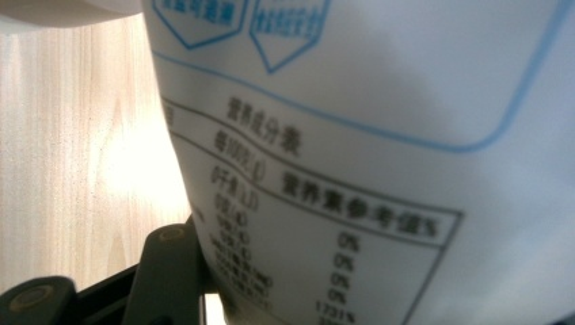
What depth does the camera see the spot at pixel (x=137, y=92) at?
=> Its depth is about 20.8 cm.
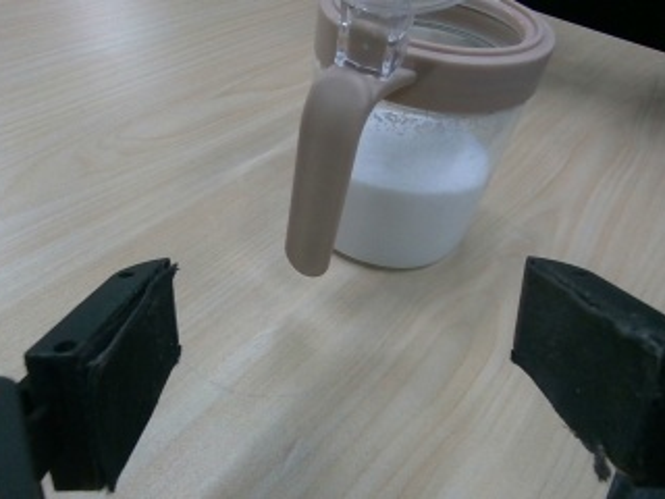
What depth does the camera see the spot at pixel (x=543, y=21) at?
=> Its depth is about 16.1 cm.
